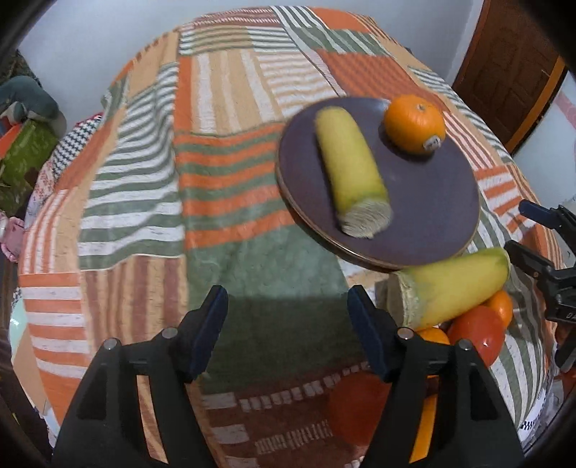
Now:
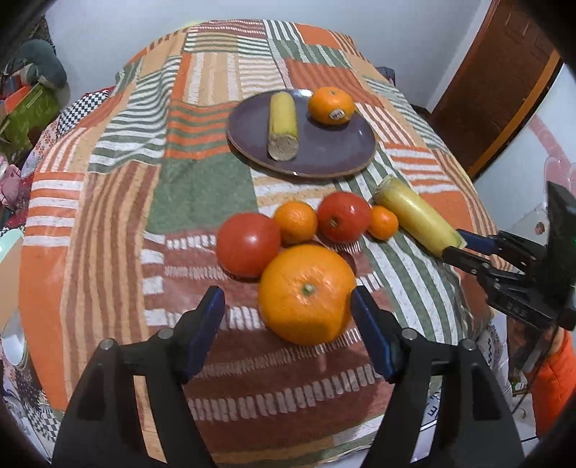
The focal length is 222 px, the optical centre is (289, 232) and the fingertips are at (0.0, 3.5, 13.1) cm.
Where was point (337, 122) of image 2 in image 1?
[427, 152]
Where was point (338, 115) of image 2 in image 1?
[433, 144]
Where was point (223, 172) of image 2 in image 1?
[294, 266]
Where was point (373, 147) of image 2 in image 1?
[477, 190]
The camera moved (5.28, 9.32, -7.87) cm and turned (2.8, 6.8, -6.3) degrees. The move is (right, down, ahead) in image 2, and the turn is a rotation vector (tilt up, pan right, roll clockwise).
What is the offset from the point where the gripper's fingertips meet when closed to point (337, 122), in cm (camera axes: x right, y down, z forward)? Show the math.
Same point in image 1: (427, 152)
Lens distortion: too large to triangulate
Depth by eye ~ 26.4 cm
Right of the camera ~ 6.4 cm
Down from the camera ~ -14.5 cm
From the fingertips = (right, down, depth) - fingertips = (6.4, -14.5, 26.4) - (0.0, 3.5, 13.1) = (6.4, -18.0, 13.3) cm
Between the fingers? no
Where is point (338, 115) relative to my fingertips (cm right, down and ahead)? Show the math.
Same point in image 1: (433, 144)
Lens distortion: too large to triangulate
Depth by eye ~ 25.2 cm
Right of the camera ~ 6.3 cm
Down from the camera ~ -15.0 cm
From the fingertips = (right, down, depth) - fingertips = (6.3, -15.0, 25.2) - (0.0, 3.5, 13.1) = (6.3, -18.5, 12.1) cm
Between the fingers? no
